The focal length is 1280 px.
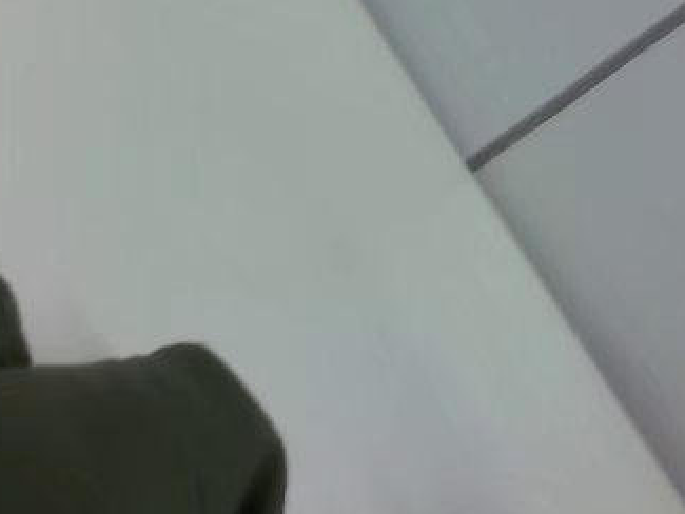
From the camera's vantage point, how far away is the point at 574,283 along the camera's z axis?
0.615 m

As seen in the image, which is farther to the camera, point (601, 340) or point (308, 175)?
point (601, 340)

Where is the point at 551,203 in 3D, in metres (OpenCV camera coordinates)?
(0.099, -0.026, 0.615)

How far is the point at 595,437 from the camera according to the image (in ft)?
1.817

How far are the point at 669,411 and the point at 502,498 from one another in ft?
0.569

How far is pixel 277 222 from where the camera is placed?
44.6 cm

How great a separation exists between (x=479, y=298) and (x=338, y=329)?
0.397 feet

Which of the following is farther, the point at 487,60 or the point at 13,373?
the point at 487,60

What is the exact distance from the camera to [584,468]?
528 mm

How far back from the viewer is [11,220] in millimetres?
335

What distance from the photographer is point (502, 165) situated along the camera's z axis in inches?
24.46

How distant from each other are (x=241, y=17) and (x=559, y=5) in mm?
166

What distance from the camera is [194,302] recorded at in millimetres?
379

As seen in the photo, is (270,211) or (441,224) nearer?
(270,211)

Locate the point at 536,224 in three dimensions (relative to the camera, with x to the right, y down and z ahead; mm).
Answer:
(93, -16, 619)

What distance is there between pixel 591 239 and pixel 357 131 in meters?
0.136

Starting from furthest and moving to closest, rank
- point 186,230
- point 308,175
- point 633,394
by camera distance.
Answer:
point 633,394 → point 308,175 → point 186,230

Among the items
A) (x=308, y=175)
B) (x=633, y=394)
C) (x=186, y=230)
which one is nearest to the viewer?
(x=186, y=230)

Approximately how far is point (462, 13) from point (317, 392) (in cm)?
27.7

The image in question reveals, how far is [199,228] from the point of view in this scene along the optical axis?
15.92 inches

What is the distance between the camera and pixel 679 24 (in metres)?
0.577

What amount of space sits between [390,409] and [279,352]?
2.11 inches

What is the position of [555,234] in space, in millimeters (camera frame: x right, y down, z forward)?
(101, -11, 616)
